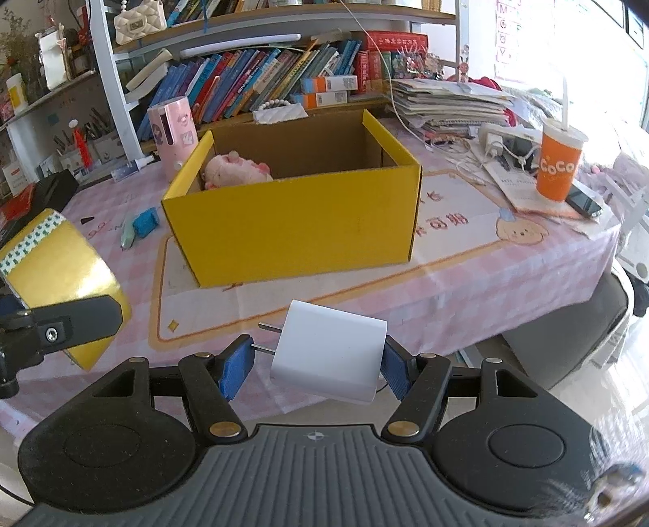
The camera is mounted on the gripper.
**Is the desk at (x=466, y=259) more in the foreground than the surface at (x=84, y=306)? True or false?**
false

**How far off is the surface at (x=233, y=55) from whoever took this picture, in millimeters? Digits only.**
620

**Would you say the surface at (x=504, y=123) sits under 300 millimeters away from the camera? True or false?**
false

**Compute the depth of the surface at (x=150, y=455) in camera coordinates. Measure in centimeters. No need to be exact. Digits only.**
4

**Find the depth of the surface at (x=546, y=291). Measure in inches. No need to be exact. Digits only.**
15

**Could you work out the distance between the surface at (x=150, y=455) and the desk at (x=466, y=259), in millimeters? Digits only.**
359

